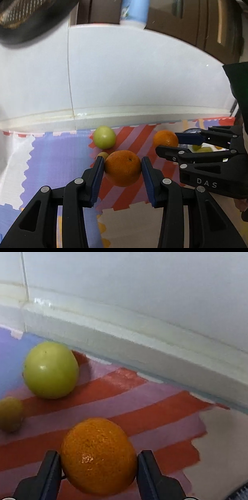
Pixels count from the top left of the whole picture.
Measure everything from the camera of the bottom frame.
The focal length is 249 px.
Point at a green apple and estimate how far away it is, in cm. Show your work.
Location: (50, 370)
Edge pixels: (51, 341), (51, 399)
Apparent size = 399 - 341 = 58 px
Physical size ≈ 4.9 cm
Distance from the camera = focal length * physical size / apparent size = 249 * 4.9 / 58 = 21.0 cm
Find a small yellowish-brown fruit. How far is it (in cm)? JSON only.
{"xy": [8, 413], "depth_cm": 18.4}
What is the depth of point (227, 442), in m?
0.189
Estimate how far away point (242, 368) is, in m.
0.185
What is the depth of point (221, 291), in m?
0.155
